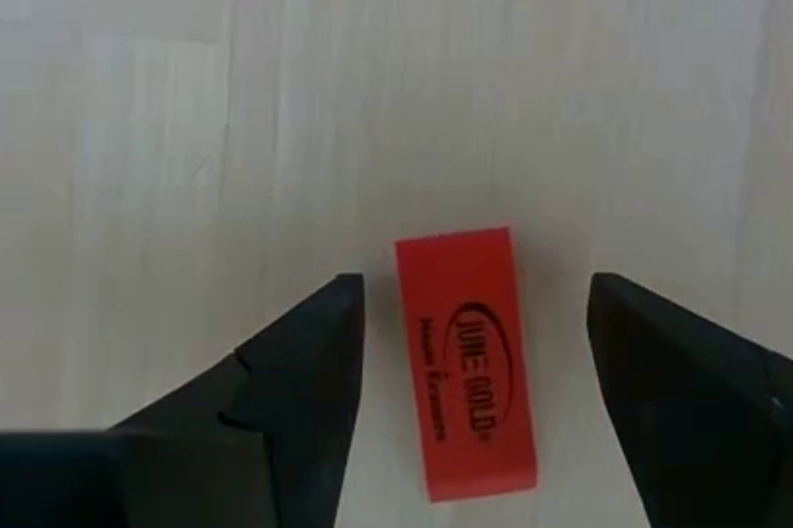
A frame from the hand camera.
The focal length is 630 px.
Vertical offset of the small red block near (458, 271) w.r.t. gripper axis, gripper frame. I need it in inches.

up 0.2

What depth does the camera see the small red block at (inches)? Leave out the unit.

4.4

